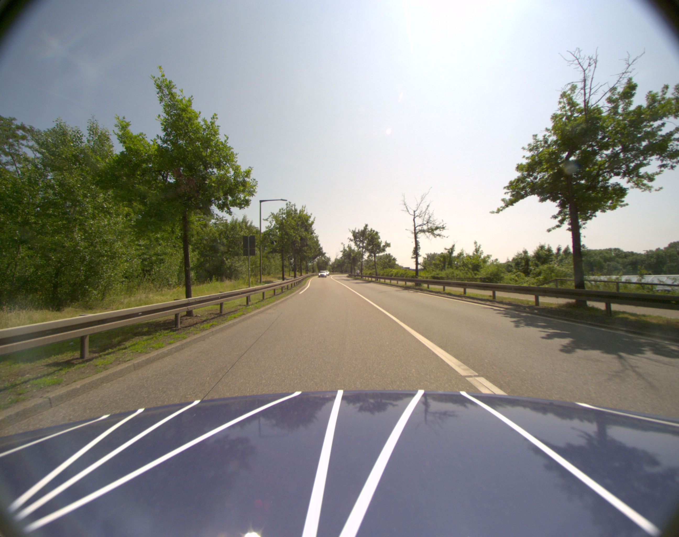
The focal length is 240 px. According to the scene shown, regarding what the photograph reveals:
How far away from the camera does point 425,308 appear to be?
9695mm

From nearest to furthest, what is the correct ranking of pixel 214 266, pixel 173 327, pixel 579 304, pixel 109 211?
pixel 173 327 < pixel 579 304 < pixel 109 211 < pixel 214 266

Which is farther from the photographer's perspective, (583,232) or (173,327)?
(583,232)

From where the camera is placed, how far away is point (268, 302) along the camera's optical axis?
11501 mm

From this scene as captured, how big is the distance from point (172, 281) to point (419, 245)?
17528 millimetres

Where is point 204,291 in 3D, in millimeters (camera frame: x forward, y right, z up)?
(14047, -8000, -1213)

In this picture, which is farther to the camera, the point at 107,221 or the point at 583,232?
the point at 107,221

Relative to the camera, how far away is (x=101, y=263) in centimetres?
941

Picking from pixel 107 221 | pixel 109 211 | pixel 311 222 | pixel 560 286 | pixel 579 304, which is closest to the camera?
pixel 579 304

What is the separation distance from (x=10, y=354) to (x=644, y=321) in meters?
12.8

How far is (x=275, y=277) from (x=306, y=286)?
1454cm

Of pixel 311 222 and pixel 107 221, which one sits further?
pixel 311 222

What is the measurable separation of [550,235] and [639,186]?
266cm

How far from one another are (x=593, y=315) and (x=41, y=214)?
1890 centimetres

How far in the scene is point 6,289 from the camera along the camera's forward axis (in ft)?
28.7

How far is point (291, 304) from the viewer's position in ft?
38.4

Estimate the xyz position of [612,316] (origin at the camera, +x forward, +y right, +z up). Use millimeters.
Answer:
(6859, 7817, -1312)

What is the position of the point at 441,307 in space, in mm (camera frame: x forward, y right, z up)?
(10112, 4268, -1529)

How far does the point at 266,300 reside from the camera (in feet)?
39.3

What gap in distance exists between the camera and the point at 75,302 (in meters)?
9.15

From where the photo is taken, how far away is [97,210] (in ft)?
31.4

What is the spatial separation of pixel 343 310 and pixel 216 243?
17.6 metres

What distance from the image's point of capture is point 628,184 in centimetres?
734
